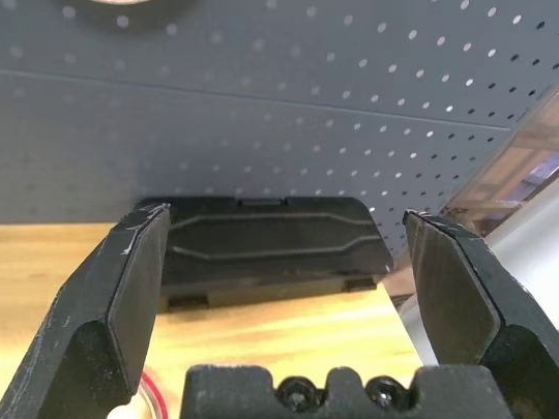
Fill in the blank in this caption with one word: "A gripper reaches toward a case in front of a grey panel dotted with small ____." Holes
I'm wondering how far the spot at column 70, row 333 is from the black case at pixel column 271, row 251. (Unit: centimeters) Use a full sentence. The direct distance between the black case at pixel column 271, row 251 and the spot at column 70, row 333 works out to 22.0 centimetres.
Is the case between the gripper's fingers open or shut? It looks shut.
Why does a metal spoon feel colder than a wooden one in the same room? Metal conducts heat away from your hand faster than wood does.
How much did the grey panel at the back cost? The photo can't tell me that.
please estimate depth for the black case at pixel column 271, row 251
(Unit: centimeters) Use a full sentence. The black case at pixel column 271, row 251 has a depth from the camera of 29.1 centimetres.
Estimate the distance from the camera to the spot at column 489, row 80. (Unit: centimeters) Use a full sentence. From the viewpoint of this photo, the spot at column 489, row 80 is 29.1 centimetres away.
